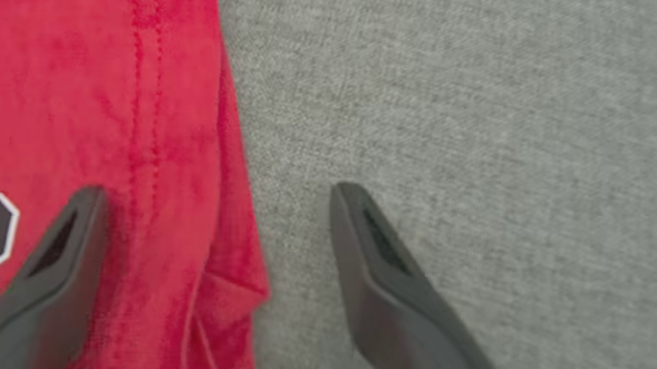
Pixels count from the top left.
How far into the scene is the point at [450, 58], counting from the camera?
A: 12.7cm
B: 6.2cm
A: 12.7cm
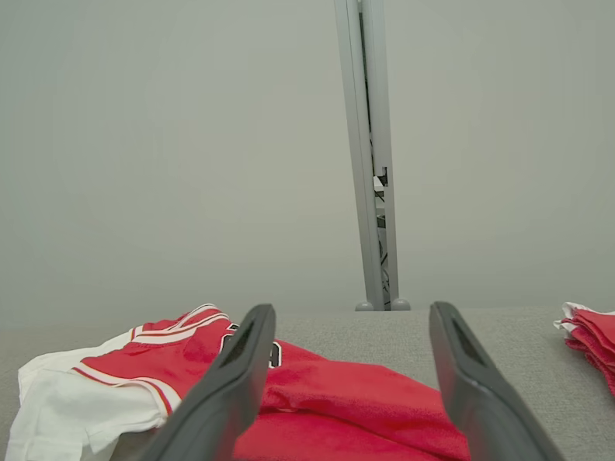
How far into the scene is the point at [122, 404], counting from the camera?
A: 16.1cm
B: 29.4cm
B: 29.4cm
